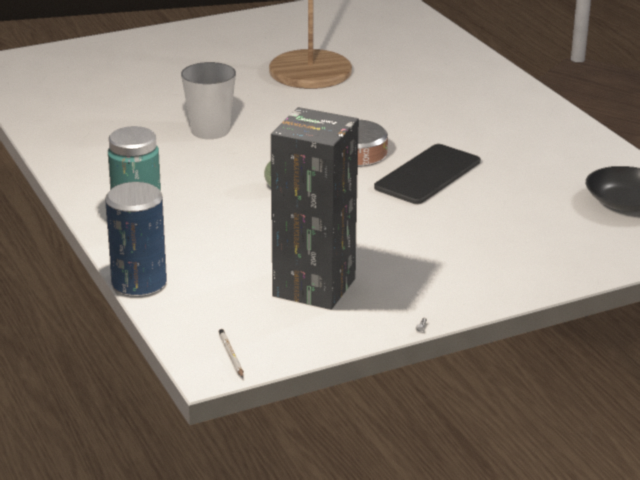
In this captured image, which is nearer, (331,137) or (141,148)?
(331,137)

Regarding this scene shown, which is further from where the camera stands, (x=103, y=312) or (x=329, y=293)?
(x=103, y=312)

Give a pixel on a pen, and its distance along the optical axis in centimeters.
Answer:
[231, 352], 166.9 centimeters

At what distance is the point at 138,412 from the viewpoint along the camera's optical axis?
281.0 centimetres

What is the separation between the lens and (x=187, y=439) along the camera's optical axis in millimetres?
2740

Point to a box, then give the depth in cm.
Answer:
(314, 206), 169.7 cm

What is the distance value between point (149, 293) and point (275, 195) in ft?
0.65

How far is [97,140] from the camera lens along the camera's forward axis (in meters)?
2.14

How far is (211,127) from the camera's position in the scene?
213.0cm

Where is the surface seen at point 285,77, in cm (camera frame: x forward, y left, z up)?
(229.7, 5.2, 24.7)

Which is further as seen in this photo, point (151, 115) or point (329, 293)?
point (151, 115)

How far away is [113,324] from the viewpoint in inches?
120.70

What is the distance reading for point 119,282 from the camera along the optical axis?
5.817 feet

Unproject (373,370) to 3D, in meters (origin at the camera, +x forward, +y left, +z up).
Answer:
(1.692, -0.060, -0.146)

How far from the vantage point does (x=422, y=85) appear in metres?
2.31

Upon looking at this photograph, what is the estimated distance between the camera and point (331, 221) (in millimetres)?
1698

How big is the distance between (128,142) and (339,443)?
1048mm

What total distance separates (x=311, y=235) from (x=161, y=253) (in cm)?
18.4

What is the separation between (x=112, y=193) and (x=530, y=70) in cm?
260.6
